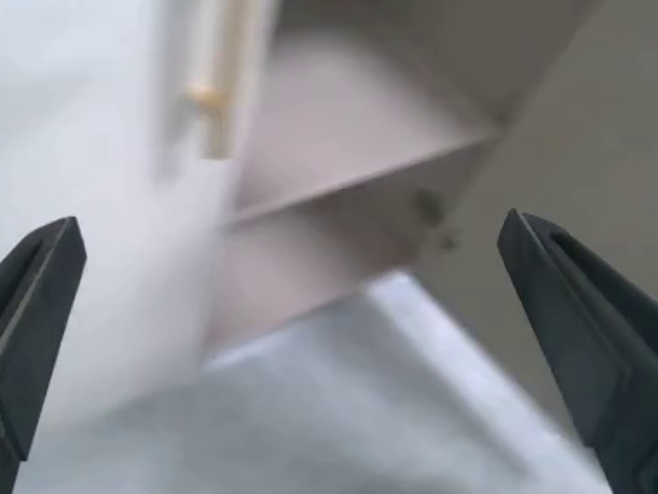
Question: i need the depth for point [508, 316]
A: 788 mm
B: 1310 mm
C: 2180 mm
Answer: A

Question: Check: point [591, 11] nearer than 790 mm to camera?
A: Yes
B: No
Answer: A

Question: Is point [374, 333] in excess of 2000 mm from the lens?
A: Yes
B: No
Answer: B

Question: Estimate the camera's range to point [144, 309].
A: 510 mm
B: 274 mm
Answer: A

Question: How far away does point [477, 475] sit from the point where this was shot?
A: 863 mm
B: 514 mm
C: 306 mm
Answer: A

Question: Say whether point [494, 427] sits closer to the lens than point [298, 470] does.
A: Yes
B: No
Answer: B

